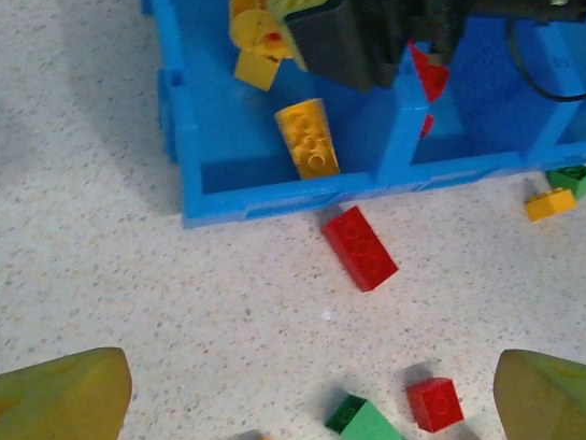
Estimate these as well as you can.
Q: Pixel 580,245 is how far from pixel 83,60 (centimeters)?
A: About 50.6cm
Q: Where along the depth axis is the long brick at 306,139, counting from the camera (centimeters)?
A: About 32.3cm
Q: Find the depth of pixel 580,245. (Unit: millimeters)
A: About 432mm
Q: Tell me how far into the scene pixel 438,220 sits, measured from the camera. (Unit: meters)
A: About 0.390m
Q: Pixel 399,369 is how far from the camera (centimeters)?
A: About 34.2cm
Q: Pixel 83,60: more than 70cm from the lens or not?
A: No
